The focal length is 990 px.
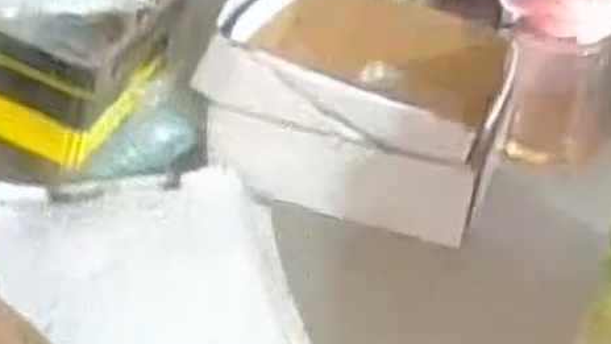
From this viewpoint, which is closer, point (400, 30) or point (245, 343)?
point (245, 343)

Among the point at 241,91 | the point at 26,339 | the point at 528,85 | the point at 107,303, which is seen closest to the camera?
the point at 26,339

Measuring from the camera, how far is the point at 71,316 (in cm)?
74.8

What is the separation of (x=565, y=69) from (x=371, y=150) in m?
0.244

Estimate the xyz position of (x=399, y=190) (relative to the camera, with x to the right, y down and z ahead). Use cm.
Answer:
(8.1, 1.6, 86.5)

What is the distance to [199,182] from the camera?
2.889 feet

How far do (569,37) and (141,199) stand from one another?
439 mm

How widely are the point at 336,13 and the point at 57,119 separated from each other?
321 millimetres

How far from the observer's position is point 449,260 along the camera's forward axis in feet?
2.854

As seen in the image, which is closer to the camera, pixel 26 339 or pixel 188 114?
pixel 26 339

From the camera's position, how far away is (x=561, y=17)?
3.200 ft

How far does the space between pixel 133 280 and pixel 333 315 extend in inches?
7.23

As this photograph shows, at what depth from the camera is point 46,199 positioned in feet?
2.772

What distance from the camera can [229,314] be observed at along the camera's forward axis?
0.767 m

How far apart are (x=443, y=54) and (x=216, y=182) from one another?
0.925ft

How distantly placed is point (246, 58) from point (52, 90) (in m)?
0.167

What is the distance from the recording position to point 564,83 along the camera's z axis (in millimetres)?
986

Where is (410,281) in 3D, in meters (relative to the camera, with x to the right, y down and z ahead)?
(0.091, 0.095, 0.871)

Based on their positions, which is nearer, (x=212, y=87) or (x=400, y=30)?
(x=212, y=87)

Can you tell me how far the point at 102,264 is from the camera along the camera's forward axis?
0.798 metres

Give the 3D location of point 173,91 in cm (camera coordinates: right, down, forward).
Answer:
(-11.8, -7.1, 88.1)

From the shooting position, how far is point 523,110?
3.279ft

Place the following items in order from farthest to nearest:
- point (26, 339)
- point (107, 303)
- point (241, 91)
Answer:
point (241, 91) > point (107, 303) > point (26, 339)
